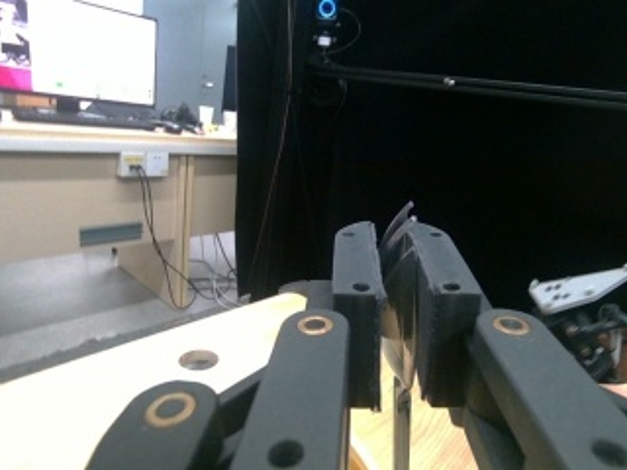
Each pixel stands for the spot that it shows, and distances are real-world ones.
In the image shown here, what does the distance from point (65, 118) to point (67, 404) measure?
4.575 feet

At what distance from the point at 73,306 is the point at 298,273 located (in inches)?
35.52

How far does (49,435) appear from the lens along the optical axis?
41.8cm

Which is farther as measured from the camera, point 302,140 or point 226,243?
point 226,243

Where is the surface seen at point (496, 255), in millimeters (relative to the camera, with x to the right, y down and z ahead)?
(523, 58, 1174)

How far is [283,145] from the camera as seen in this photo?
1531 mm

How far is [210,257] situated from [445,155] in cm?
130.0

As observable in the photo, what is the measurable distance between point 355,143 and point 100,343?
3.747 feet

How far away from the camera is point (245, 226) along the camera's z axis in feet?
5.357

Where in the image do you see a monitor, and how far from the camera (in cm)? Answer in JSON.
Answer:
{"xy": [55, 49], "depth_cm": 159.0}

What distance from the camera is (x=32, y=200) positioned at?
1.349 meters

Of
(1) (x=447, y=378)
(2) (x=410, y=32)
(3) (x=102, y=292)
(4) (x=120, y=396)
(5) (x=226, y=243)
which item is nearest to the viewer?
(1) (x=447, y=378)

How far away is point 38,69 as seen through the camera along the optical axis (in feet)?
5.165

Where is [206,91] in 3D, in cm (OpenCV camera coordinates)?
(-92.7, -126.4, 377.8)

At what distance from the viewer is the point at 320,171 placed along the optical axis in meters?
1.625

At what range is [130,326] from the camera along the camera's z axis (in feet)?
5.469

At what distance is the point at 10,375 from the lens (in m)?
1.329

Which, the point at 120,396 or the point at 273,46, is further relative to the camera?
the point at 273,46
